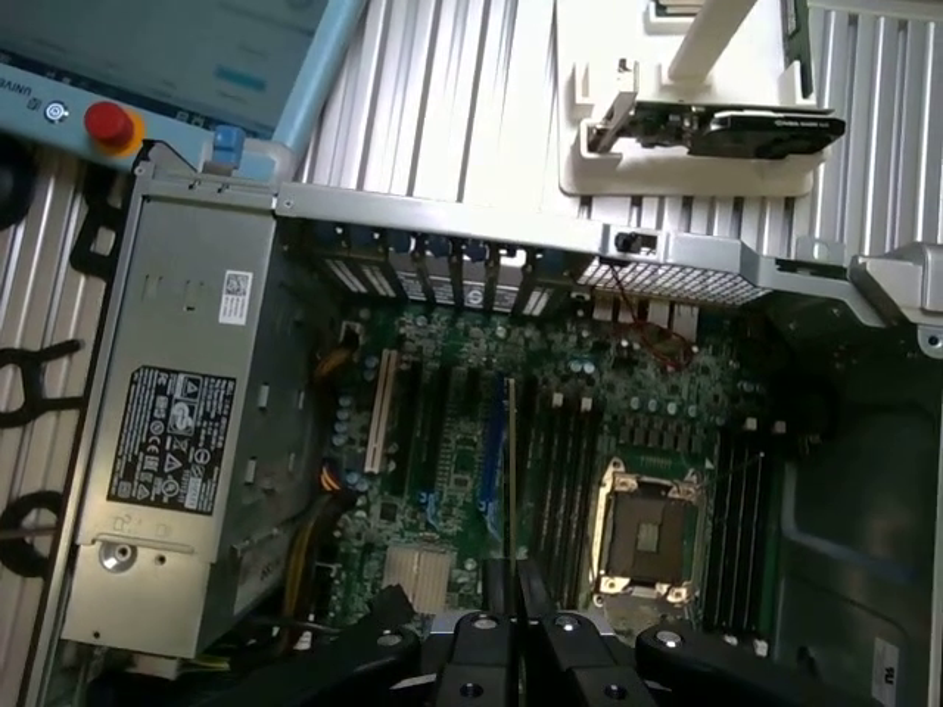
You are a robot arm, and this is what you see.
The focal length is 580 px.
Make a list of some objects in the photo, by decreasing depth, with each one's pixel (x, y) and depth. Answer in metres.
white plastic fixture: [618, 55], 0.459 m
black plastic bracket: [99, 181], 0.455 m
black plastic bracket: [30, 364], 0.441 m

